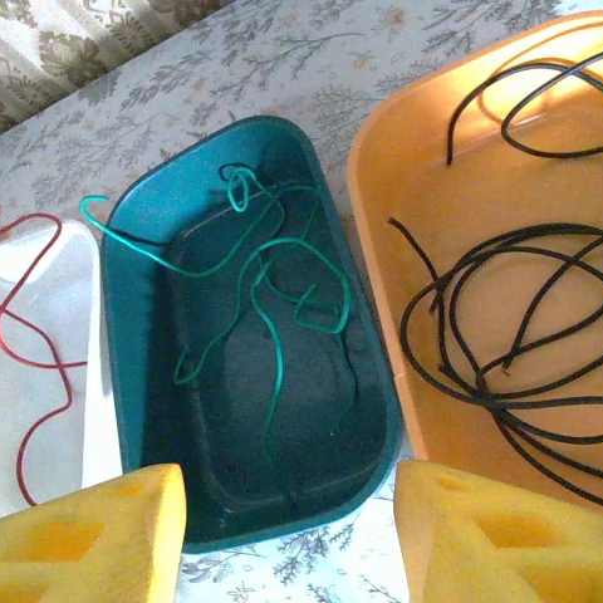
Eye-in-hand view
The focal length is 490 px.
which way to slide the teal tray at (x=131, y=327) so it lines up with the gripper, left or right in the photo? Right
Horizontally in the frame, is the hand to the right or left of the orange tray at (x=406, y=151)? Left
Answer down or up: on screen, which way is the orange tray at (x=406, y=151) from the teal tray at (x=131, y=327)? Up
